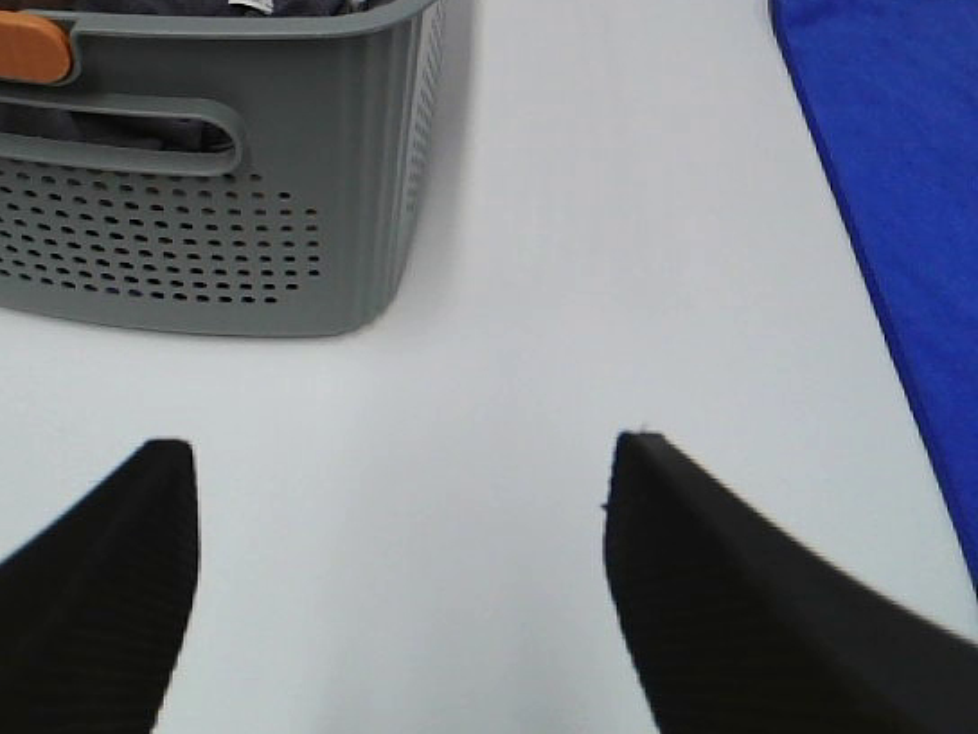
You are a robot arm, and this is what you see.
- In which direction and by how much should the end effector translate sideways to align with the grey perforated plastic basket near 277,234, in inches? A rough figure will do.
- Taken left-right from the claw, the grey perforated plastic basket near 277,234 is located 2 inches to the left.
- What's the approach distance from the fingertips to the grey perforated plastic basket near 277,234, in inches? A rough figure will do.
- Along the gripper's pointing direction, the grey perforated plastic basket near 277,234 lies ahead of the fingertips by 10 inches.
